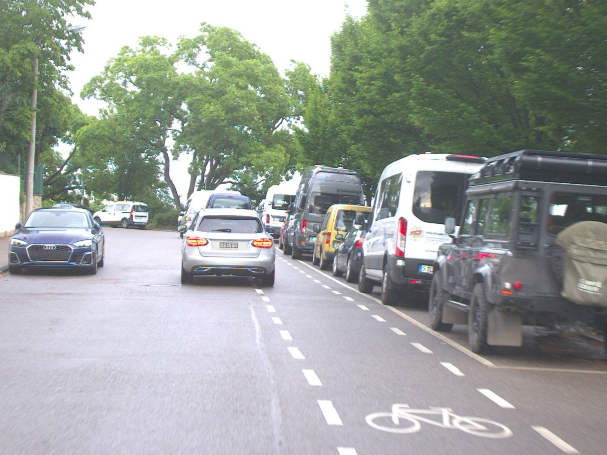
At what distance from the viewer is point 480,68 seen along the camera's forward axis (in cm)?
2423

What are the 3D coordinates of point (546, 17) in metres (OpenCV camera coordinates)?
(2.88, -2.48, 16.01)

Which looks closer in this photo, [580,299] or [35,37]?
[580,299]

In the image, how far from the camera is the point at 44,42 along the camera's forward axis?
53.4 m

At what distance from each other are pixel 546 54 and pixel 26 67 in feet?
128

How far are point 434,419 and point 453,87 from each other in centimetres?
1589

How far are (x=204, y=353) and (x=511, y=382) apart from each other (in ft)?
10.1

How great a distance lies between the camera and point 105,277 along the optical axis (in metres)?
27.0

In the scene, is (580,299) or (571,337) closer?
(580,299)

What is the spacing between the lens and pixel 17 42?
2271 inches

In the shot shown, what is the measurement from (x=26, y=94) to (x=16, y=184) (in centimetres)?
626

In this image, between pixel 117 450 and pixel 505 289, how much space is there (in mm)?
6740

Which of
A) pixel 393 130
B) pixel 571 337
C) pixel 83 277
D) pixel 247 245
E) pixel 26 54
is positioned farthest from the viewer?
pixel 26 54

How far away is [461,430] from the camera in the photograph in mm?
9594

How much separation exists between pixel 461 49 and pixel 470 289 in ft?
24.8

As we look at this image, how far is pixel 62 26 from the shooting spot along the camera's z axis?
180 ft

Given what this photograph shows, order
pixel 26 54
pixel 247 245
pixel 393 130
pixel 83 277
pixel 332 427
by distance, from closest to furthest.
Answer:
pixel 332 427, pixel 247 245, pixel 83 277, pixel 393 130, pixel 26 54

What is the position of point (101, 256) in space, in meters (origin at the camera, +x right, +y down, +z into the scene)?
(-4.19, 0.59, 27.93)

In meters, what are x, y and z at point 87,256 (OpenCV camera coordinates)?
(-4.49, 0.59, 27.87)

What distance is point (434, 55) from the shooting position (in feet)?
75.4

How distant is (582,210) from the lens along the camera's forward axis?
14.0 m

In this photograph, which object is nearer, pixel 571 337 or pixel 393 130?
pixel 571 337

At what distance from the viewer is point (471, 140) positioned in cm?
2569
